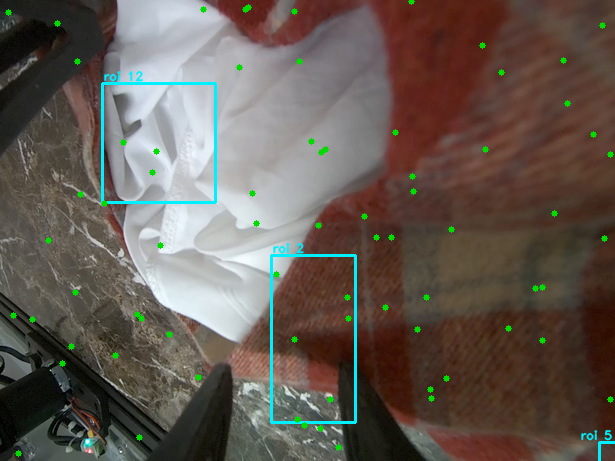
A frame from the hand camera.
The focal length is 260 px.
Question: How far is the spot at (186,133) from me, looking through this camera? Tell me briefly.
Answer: Estimated at 0.121 m.

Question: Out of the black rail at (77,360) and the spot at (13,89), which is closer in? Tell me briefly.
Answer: The spot at (13,89), I think.

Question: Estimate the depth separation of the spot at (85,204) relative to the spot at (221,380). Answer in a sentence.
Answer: The gap is 0.159 m.

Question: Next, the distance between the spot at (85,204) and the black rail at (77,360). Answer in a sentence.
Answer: It comes to 0.229 m.

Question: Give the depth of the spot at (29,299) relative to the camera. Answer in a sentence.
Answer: Its depth is about 0.359 m.

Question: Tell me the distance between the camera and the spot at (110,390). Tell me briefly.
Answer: Maybe 0.303 m.

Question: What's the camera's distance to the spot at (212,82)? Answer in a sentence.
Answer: It's about 0.105 m away.

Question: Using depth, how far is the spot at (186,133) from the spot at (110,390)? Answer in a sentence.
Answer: They're about 0.350 m apart.

